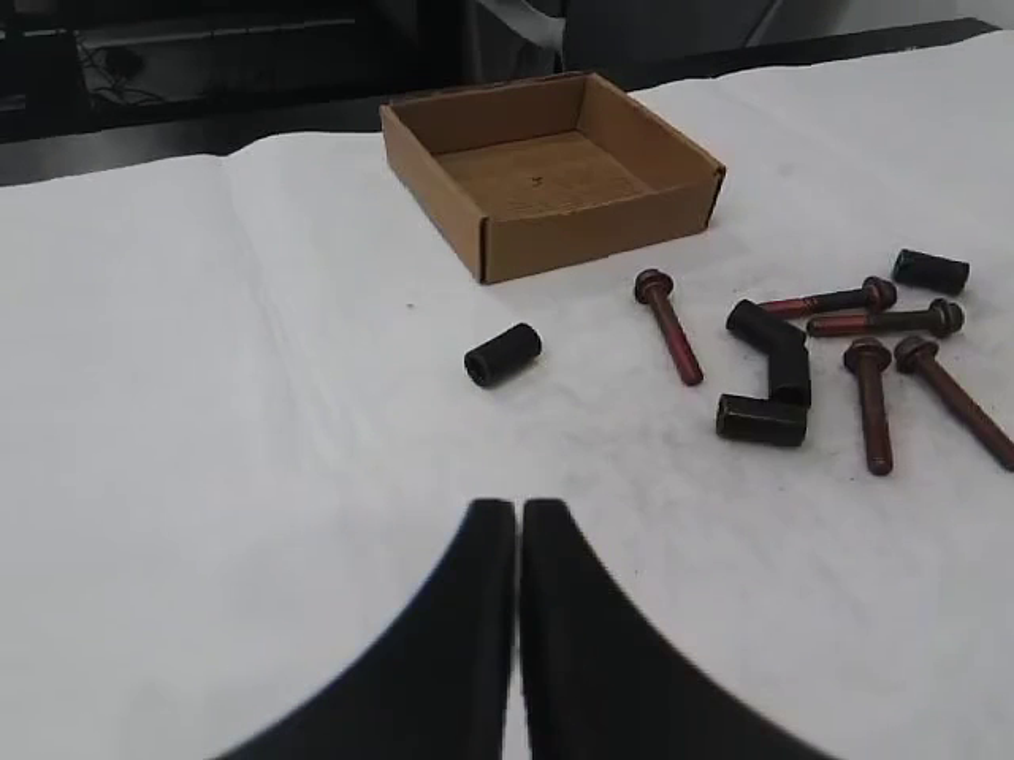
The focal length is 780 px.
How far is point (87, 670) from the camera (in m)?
0.247
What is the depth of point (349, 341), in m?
0.375
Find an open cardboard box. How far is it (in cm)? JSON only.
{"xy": [547, 167], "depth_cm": 52.0}
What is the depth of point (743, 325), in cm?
37.9
